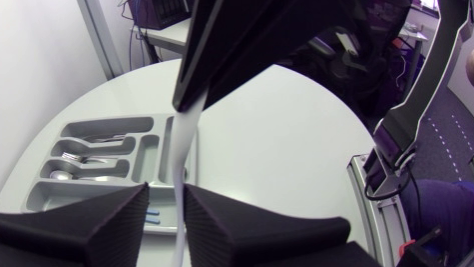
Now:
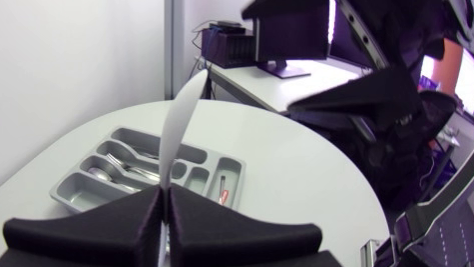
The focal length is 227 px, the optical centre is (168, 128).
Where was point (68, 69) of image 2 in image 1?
[5, 88]
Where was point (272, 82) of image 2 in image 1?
hidden
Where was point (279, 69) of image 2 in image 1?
hidden
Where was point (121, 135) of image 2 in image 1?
[71, 131]
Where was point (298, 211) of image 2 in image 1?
[264, 147]
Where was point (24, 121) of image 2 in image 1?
out of view
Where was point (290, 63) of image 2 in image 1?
hidden
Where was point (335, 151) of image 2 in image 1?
[290, 75]
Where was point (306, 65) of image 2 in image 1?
hidden
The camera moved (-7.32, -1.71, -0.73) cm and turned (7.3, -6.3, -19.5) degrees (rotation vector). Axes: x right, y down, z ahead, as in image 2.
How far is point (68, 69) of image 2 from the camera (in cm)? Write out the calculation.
Same point in image 1: (5, 88)
Lens distortion: too large to triangulate
Depth ≈ 66.0 cm
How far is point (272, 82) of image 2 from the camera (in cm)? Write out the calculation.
Same point in image 1: hidden, so can't triangulate
Depth ≈ 105.9 cm
